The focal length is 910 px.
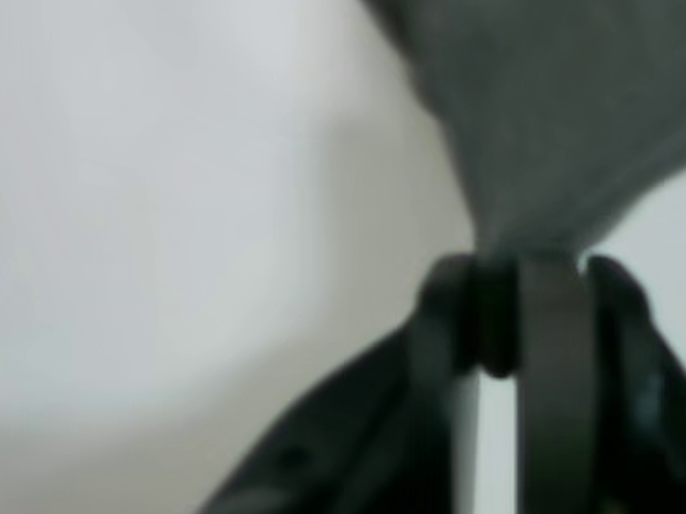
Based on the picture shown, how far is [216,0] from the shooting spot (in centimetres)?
19.9

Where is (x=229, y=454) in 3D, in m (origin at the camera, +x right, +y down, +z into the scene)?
(-0.026, 0.048, 0.224)

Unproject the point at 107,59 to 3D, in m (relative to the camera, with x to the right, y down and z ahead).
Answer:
(-0.049, -0.042, 0.220)

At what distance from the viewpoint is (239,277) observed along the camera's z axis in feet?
0.691

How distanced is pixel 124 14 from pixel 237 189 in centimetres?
4.5

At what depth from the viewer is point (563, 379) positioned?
0.283ft

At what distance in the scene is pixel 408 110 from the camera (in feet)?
0.579

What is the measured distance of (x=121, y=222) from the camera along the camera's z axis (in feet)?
0.752

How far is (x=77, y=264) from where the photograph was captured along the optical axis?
24.1cm

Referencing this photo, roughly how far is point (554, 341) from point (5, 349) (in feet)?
0.687

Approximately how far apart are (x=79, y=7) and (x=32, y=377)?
0.326 feet

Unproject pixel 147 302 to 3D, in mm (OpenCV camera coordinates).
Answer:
(-45, 12, 230)

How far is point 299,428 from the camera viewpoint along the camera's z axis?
0.304 feet

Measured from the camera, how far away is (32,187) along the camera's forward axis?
0.803 ft

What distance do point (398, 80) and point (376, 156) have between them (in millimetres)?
15

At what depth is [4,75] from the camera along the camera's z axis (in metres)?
0.241
